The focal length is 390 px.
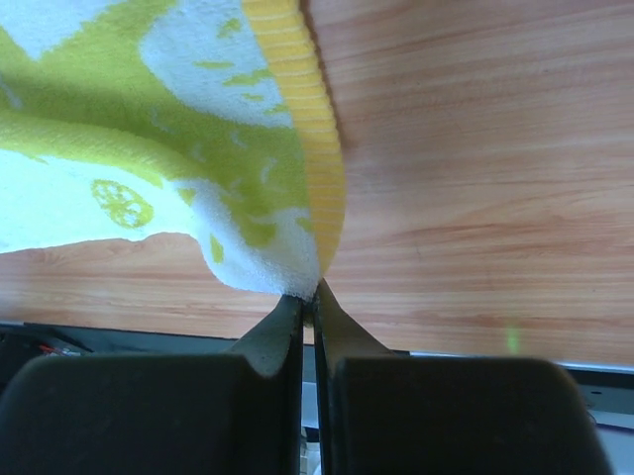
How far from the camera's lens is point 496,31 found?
90 mm

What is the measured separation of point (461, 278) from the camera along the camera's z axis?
191mm

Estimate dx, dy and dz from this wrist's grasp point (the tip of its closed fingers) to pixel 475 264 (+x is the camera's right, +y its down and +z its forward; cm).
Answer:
(7.7, -0.7, 3.0)

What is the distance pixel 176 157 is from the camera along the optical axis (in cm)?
13.6

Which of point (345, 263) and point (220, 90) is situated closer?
point (220, 90)

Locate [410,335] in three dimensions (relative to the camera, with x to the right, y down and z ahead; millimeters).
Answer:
(70, 71, 273)

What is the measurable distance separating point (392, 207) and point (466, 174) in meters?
0.032

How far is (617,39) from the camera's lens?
8.7 centimetres

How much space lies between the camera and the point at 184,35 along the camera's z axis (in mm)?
101

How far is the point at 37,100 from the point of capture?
12.9 centimetres

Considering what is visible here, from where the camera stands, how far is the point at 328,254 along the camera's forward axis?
147 mm

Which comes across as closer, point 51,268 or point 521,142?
point 521,142

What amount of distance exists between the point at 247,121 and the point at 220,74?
17 millimetres

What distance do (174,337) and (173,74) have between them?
340 mm

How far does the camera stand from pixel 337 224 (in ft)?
0.501

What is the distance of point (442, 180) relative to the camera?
13.6 centimetres

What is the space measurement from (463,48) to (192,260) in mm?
187

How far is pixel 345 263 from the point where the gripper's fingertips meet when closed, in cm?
5.6

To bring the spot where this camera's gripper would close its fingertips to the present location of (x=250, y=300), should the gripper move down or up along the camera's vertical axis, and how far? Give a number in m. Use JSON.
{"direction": "down", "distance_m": 0.025}

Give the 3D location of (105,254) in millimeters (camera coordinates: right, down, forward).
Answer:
(-136, 13, 250)

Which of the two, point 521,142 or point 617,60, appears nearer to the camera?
point 617,60

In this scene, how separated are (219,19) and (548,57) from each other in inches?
3.24

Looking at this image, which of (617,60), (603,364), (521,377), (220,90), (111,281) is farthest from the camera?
(111,281)

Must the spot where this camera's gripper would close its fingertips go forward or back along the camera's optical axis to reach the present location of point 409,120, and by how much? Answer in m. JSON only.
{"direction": "back", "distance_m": 0.032}

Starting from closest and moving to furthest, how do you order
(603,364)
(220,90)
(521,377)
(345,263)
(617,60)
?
(521,377)
(617,60)
(220,90)
(345,263)
(603,364)

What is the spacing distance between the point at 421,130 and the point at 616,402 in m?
0.305

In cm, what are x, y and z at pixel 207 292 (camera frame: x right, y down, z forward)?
(-7.5, 4.0, 27.3)
